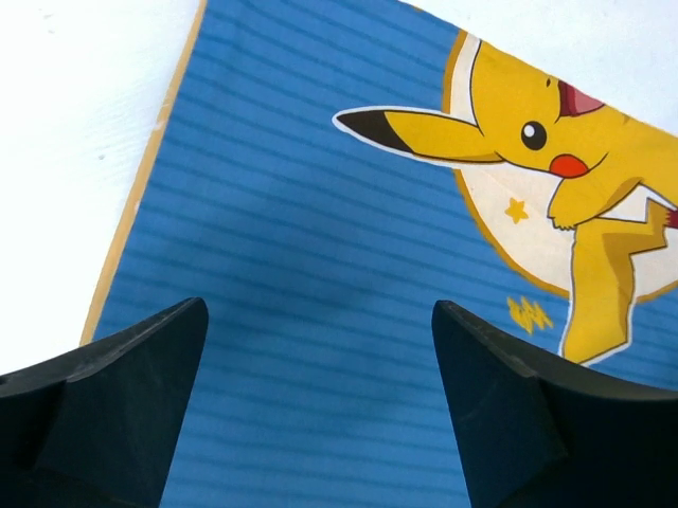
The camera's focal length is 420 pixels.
Question: What depth would a depth sensor at the camera report for the surface at (309, 56), in cm?
Answer: 22.8 cm.

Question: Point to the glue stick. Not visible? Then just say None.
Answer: None

Question: Could you check which is nearer to the camera, the surface at (585, 138) or the surface at (281, 195)?
Answer: The surface at (281, 195).

Question: Let me know the depth of the mat at (307, 212). Give it in cm. Not visible? Then just say None.
Answer: 22.6 cm.

